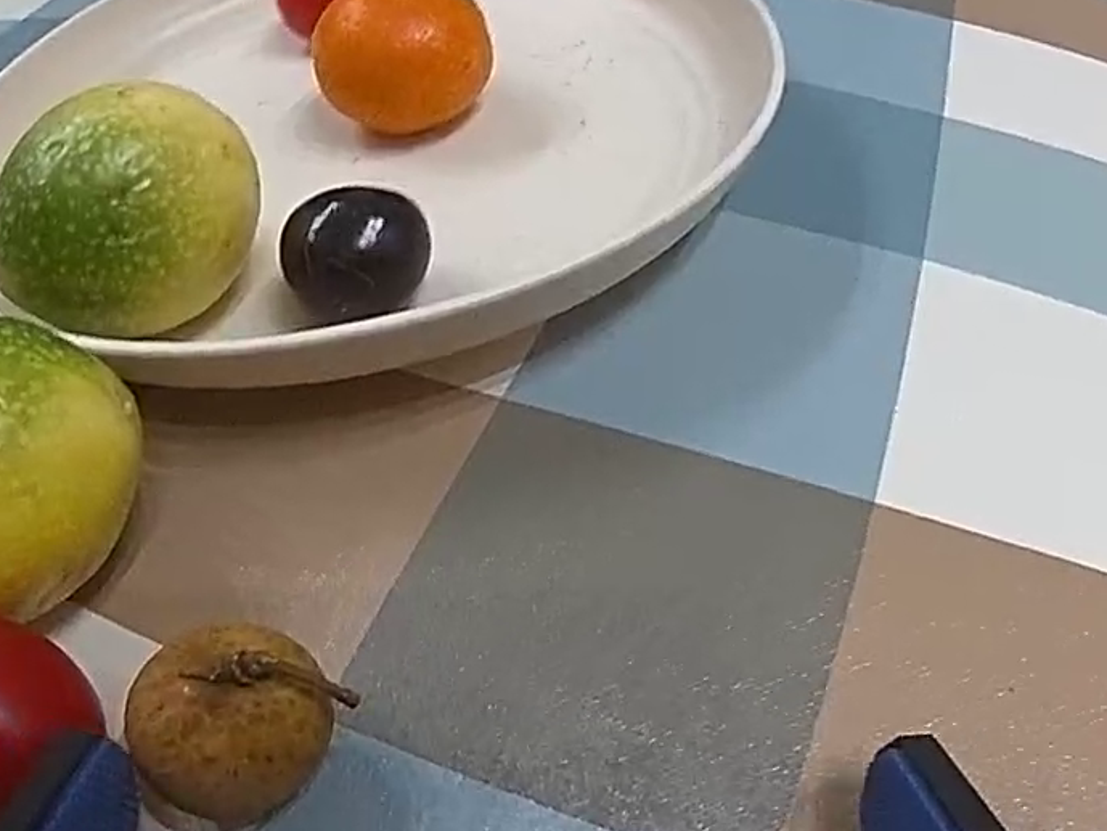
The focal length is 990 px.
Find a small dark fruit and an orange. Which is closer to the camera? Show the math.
Small dark fruit: pixel (357, 251), depth ≈ 16.4 cm
Orange: pixel (402, 57), depth ≈ 19.6 cm
Comparison: 16.4 < 19.6
Answer: small dark fruit
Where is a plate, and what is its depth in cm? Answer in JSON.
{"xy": [633, 85], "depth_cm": 22.5}
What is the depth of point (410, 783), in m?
0.129
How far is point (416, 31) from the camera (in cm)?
19.5
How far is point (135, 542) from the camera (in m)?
0.159
